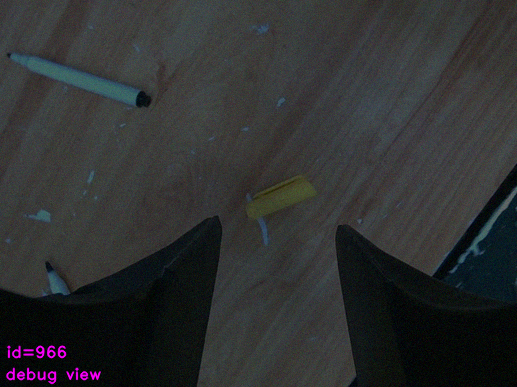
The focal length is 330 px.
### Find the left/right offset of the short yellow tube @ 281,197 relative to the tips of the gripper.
0.2 cm right.

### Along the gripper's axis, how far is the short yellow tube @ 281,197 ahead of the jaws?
3.8 cm.

